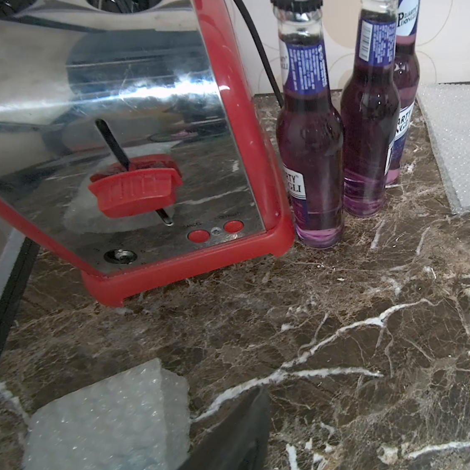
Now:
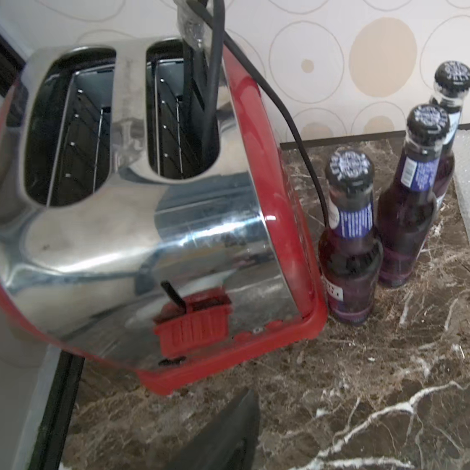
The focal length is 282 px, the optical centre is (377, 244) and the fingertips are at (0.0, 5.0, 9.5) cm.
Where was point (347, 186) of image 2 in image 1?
[291, 2]
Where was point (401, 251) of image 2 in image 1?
[368, 156]
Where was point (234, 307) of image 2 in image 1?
[183, 183]
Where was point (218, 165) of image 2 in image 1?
[161, 10]
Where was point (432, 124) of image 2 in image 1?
out of view
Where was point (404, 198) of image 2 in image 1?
[364, 80]
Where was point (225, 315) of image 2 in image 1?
[171, 179]
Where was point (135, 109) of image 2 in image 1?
out of view
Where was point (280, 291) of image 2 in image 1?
[237, 179]
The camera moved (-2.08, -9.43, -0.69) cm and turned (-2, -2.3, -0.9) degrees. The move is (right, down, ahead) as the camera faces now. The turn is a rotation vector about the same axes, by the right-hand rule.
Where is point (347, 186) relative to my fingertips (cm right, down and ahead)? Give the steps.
Match in image 1: (291, 2)
Lens distortion: small
Corrected for the turn = (291, 2) rotated by (2, 2.3, 0.9) degrees = (305, -14)
Parallax in y = -14 - 186 = -200 px
Pixels from centre = -14 - 244 = -258 px
Depth = (focal length × move down - pixels from centre × move ahead) / parallax = (282 × (-9.43) - (-258) × (-0.69)) / (-200) = (-2659.26 - 178.02) / (-200) = -2837.28 / (-200) = 14.2 cm
Right of the camera ≈ -1.5 cm
Down from the camera ≈ -2.7 cm
From the fingertips = (right, down, depth) - fingertips = (-1.5, -2.7, 14.2) - (0.0, 5.0, 9.5) = (-1.5, -7.7, 4.7) cm
Would closing now pinch that exact spot? no
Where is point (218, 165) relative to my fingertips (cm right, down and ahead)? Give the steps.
Match in image 1: (161, 10)
Lens distortion: small
Corrected for the turn = (161, 10) rotated by (2, 2.3, 0.9) degrees = (176, -3)
Parallax in y = -3 - 165 = -168 px
Pixels from centre = -3 - 244 = -247 px
Depth = (focal length × move down - pixels from centre × move ahead) / parallax = (282 × (-9.43) - (-247) × (-0.69)) / (-168) = (-2659.26 - 170.43) / (-168) = -2829.69 / (-168) = 16.8 cm
Right of the camera ≈ -9.5 cm
Down from the camera ≈ -4.4 cm
From the fingertips = (right, down, depth) - fingertips = (-9.5, -4.4, 16.8) - (0.0, 5.0, 9.5) = (-9.5, -9.4, 7.3) cm
Would closing now pinch that exact spot? no
